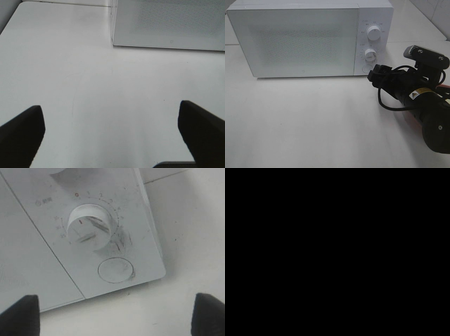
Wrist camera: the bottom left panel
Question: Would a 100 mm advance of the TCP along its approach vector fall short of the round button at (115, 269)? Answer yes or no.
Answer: Yes

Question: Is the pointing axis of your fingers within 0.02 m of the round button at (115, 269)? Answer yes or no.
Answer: No

